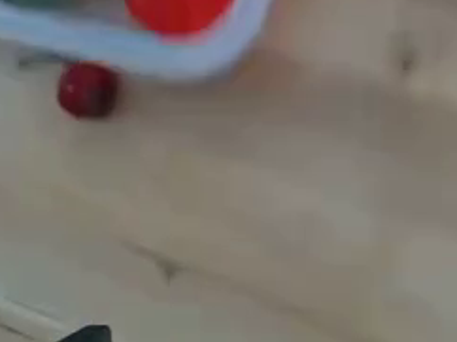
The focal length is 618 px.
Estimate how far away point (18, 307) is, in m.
0.26
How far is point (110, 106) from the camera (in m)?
0.24
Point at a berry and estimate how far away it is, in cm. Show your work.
Pixel: (87, 91)
Endpoints: (60, 86), (117, 97)
Apparent size = √((117 − 60)² + (97 − 86)²) = 58 px
Physical size ≈ 2.2 cm
Depth = focal length × physical size / apparent size = 618 × 2.2 / 58 = 23.4 cm
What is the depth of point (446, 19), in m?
0.22
